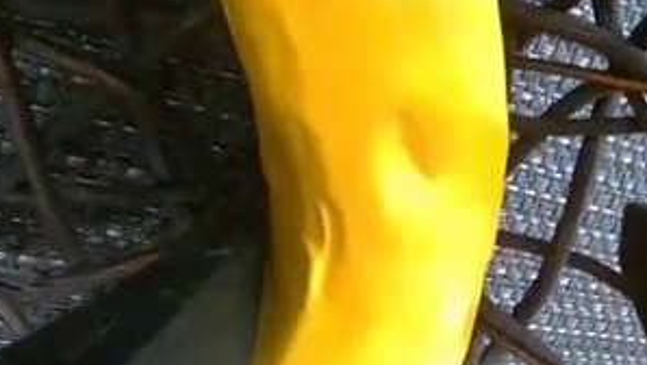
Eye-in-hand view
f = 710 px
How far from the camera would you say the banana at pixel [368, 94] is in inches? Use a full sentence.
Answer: The depth of the banana at pixel [368, 94] is 2.9 inches.
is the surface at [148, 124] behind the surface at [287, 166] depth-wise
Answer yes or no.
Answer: yes
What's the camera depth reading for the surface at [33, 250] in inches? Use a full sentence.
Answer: The scene depth at the surface at [33, 250] is 5.0 inches.
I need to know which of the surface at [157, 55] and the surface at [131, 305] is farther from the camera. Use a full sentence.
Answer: Looking at the surface at [157, 55] and the surface at [131, 305], the one further back is the surface at [157, 55].
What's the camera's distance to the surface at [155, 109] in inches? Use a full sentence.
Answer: The surface at [155, 109] appears at a camera distance of 4.7 inches.
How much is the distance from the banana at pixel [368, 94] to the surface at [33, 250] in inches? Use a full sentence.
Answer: The distance from the banana at pixel [368, 94] to the surface at [33, 250] is 3.1 inches.
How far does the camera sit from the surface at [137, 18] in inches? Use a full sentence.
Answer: Looking through the camera, the surface at [137, 18] is about 4.4 inches away.
